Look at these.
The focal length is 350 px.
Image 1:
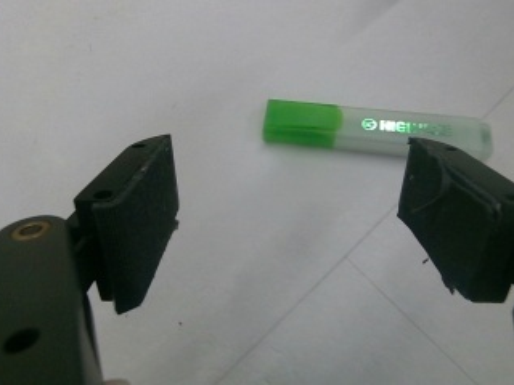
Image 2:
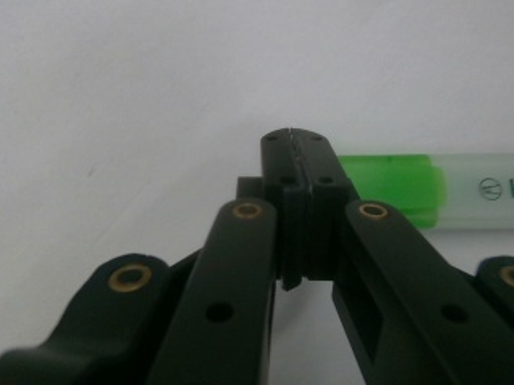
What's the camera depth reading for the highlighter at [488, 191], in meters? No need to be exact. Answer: ~0.11 metres.
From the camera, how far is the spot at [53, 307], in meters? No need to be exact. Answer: ~0.11 metres.
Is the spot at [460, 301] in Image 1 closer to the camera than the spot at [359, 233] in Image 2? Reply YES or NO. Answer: NO.
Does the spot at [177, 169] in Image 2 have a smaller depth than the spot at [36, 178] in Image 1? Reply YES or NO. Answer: YES.
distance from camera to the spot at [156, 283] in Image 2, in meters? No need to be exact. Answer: ~0.06 metres.
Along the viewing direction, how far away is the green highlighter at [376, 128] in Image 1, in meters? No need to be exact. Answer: ~0.19 metres.
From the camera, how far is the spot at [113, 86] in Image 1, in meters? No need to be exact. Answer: ~0.22 metres.
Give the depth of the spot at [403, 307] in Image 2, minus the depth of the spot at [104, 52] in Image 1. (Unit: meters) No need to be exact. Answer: -0.17 metres.
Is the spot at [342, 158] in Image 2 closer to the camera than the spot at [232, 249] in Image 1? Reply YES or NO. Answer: YES.
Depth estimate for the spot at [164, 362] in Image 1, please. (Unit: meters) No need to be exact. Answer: ~0.16 metres.
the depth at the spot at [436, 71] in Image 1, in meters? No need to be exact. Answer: ~0.21 metres.
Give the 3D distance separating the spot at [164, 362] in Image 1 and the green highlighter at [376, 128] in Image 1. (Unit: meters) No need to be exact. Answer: ~0.16 metres.
